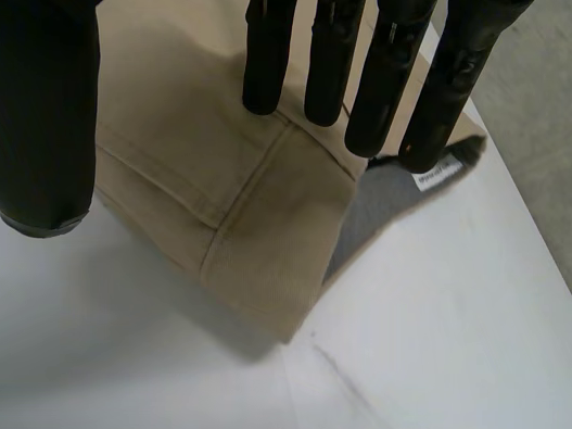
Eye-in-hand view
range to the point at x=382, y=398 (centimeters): 23
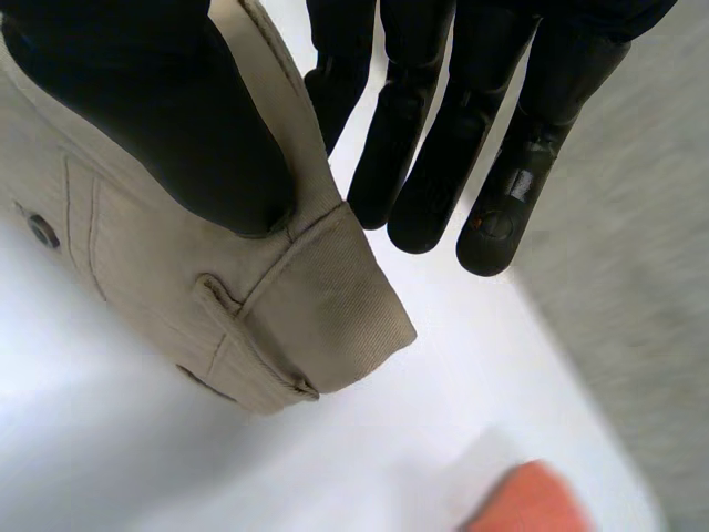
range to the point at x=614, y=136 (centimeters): 60
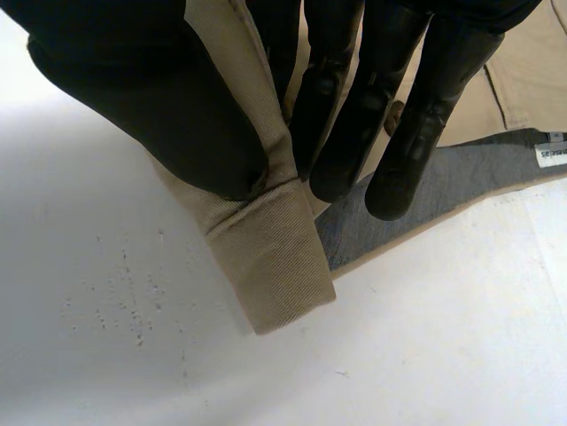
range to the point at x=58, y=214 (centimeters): 12
